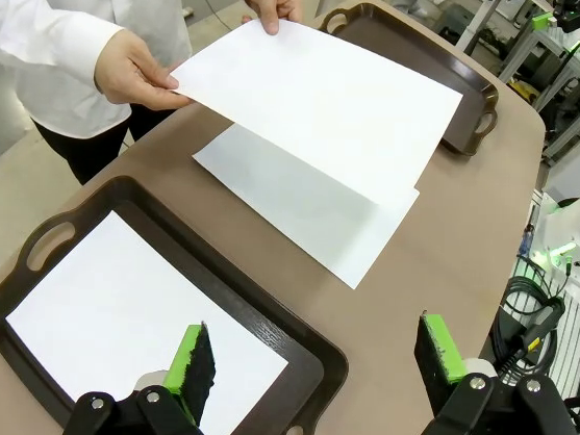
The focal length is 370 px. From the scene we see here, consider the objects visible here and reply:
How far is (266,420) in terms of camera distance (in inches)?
15.47

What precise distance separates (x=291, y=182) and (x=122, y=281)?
0.894 feet

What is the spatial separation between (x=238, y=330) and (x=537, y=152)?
759 mm

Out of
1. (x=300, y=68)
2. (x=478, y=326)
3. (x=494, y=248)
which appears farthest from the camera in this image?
(x=494, y=248)

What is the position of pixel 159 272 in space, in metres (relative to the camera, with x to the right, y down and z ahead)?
(-0.162, 0.068, 0.445)

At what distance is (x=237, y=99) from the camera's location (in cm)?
36.3

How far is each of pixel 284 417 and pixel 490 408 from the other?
366mm

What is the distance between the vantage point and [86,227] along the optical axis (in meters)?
0.447

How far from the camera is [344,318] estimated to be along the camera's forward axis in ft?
1.551

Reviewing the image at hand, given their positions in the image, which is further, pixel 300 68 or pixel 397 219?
pixel 397 219

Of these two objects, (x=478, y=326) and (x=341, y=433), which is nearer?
(x=341, y=433)

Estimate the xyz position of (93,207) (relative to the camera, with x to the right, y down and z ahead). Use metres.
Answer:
(-0.260, -0.014, 0.450)

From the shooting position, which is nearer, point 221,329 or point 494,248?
point 221,329

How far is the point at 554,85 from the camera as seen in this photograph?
1.617 metres

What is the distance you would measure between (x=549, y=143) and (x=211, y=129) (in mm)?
2260

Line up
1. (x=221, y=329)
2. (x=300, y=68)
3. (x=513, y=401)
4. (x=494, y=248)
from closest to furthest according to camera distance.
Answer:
(x=513, y=401)
(x=300, y=68)
(x=221, y=329)
(x=494, y=248)

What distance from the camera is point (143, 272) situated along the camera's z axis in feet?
1.446

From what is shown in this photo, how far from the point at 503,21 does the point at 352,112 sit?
3.584 m

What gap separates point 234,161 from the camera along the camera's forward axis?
543 mm

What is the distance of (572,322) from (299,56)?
0.883m

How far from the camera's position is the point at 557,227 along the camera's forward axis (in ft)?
2.428

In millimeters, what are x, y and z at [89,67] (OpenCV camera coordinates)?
(-207, -155, 327)

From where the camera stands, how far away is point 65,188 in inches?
53.70
